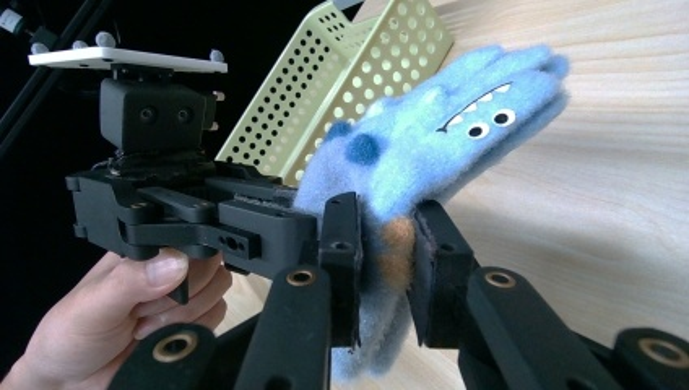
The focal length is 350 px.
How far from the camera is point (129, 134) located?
0.17 m

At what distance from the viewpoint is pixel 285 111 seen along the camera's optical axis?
47.1 centimetres

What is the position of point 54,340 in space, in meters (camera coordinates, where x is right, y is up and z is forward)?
(-0.136, -0.068, 0.165)

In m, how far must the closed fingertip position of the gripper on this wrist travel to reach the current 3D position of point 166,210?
0.08

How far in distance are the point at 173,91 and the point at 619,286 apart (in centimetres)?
23.3

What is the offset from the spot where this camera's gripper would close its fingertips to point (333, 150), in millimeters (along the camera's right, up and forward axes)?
(-12, 21, 6)

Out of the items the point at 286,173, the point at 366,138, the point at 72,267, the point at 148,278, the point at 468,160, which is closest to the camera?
the point at 468,160

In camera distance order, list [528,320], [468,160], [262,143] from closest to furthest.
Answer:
[528,320], [468,160], [262,143]

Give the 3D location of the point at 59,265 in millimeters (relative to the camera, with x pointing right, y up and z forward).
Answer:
(-745, -186, 917)

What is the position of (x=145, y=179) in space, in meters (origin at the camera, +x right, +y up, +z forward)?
(-0.091, 0.007, 0.162)

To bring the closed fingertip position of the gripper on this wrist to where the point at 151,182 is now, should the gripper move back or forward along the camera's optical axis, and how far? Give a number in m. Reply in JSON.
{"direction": "forward", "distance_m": 0.051}

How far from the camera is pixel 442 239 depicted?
75 millimetres

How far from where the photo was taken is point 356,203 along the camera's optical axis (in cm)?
9.5

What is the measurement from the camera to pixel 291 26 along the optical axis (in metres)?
1.06

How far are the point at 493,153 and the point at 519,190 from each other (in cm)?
14.5

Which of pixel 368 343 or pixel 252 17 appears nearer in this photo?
pixel 368 343

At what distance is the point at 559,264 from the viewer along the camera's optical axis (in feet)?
0.60

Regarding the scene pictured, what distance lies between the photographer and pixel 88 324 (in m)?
0.16

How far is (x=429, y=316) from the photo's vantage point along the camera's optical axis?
0.07 metres

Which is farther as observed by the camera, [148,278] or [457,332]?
[148,278]

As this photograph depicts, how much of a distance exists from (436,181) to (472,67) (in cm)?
4.2

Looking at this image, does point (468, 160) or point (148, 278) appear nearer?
point (468, 160)

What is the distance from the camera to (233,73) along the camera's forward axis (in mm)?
1008

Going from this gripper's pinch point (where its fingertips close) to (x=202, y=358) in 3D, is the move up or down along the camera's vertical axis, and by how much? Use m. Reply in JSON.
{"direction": "down", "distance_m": 0.017}

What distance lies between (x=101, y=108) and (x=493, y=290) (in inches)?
7.29

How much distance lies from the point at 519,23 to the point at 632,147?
15.8 cm

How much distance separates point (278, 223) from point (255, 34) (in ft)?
3.40
